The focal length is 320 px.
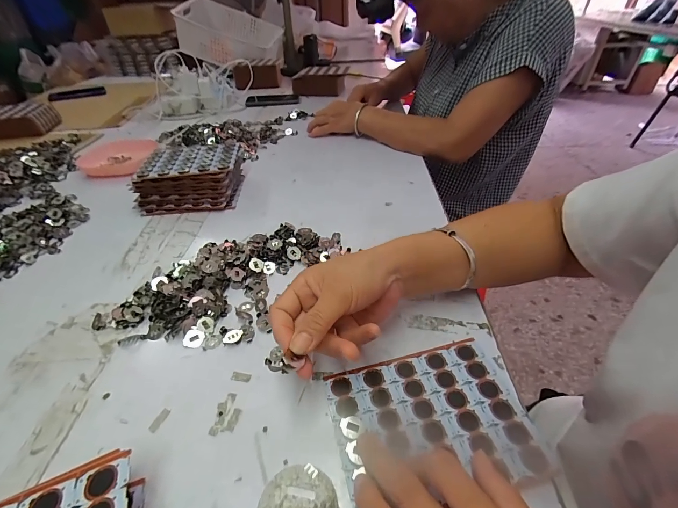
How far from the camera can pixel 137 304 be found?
0.36 meters

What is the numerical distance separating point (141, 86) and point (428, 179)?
4.410 feet

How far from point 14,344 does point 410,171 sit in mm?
603

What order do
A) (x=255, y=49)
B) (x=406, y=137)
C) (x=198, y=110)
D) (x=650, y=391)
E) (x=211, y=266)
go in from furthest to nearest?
1. (x=255, y=49)
2. (x=198, y=110)
3. (x=406, y=137)
4. (x=211, y=266)
5. (x=650, y=391)

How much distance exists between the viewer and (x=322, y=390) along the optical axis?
0.927 feet

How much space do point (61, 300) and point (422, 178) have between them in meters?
0.56

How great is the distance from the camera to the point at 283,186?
59.0cm

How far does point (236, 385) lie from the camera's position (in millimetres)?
291

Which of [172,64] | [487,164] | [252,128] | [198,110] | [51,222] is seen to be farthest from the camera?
[172,64]

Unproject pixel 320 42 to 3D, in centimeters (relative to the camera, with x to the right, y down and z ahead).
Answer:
(-9.3, -105.1, 160.7)

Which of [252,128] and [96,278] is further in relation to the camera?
[252,128]

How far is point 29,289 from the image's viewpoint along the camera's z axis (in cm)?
40.0

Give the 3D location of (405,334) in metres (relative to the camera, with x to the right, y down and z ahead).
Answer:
(0.067, 0.082, 0.327)

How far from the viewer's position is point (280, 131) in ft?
2.62

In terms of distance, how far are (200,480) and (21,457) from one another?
0.490 feet

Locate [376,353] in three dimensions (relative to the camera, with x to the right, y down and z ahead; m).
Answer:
(0.036, 0.095, 0.309)

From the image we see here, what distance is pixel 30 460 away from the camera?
252 millimetres

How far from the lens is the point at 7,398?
0.961 ft

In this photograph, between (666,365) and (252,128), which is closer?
(666,365)

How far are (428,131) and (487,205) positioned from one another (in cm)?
32.7

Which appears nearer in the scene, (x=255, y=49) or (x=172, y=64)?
(x=255, y=49)

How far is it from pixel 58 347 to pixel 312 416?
0.28 metres

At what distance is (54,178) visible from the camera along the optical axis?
63.7 cm
